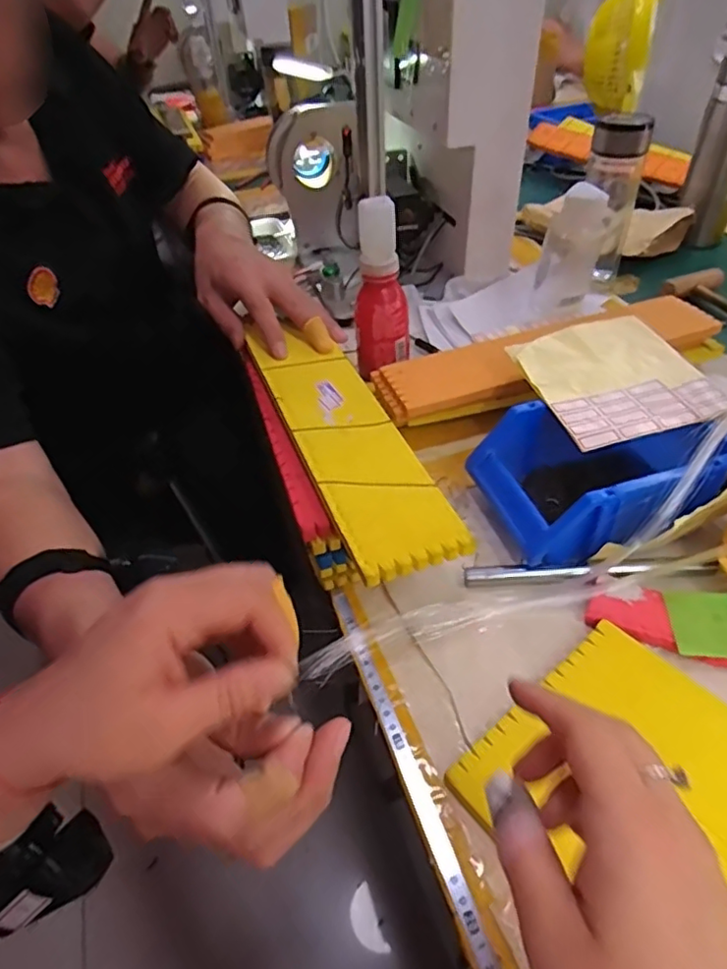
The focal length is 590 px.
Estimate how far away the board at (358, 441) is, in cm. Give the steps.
Edges: (286, 327), (414, 572)
Real size ≈ 22.6 cm
Size in pixels = √((414 - 286)² + (572 - 327)²) = 276 px
Distance = focal length · real size / size in pixels = 590 · 22.6 / 276 = 48.3 cm
